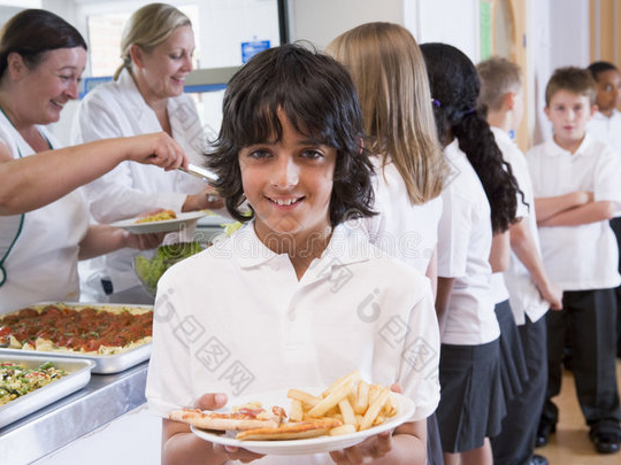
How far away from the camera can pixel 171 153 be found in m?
1.56

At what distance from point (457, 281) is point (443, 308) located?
0.12m

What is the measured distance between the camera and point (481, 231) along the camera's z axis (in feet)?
6.35

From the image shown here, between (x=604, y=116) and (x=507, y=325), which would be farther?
(x=604, y=116)

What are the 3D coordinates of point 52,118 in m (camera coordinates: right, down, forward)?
(-0.68, -0.30, 1.90)

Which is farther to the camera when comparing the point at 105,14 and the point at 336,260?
the point at 105,14

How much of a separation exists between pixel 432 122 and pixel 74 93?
0.95 meters

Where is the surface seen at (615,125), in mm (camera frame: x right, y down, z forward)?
(1850, -648, 4451)

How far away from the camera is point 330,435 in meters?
0.76

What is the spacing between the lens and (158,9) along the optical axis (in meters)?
2.36

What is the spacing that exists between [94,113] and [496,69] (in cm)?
141

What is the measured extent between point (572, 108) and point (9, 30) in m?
2.23

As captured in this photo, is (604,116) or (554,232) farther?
(604,116)

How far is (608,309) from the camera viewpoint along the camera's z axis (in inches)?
118

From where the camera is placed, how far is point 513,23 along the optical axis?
416 centimetres

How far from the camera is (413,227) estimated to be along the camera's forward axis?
1.55 meters

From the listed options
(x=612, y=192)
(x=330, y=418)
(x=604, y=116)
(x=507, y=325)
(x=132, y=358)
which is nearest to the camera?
(x=330, y=418)

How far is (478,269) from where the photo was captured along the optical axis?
1.97 meters

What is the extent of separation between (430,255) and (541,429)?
5.99ft

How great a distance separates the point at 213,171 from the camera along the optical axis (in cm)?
119

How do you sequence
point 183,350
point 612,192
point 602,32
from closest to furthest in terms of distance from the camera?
point 183,350 → point 612,192 → point 602,32

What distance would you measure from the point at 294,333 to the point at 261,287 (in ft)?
0.27

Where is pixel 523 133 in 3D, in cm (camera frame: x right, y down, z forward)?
(122, -57, 419)
